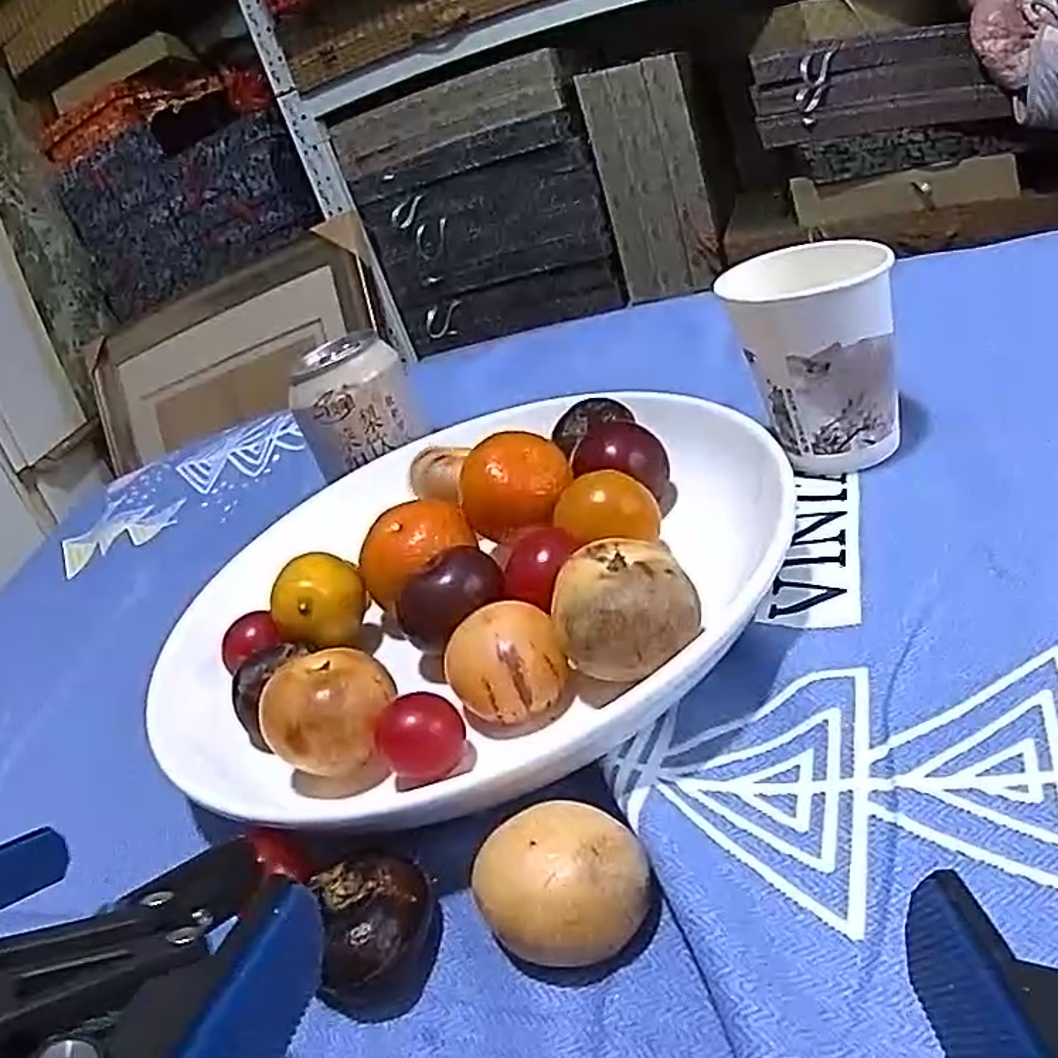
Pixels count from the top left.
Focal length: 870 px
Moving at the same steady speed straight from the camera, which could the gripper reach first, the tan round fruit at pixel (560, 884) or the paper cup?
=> The tan round fruit.
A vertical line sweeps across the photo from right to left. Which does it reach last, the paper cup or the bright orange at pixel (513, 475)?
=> The bright orange.
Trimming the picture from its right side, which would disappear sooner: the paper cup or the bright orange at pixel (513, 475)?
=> The paper cup.
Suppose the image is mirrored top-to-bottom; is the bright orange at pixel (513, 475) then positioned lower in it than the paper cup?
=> No.
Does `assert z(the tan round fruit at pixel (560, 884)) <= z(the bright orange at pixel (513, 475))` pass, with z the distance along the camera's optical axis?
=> Yes.
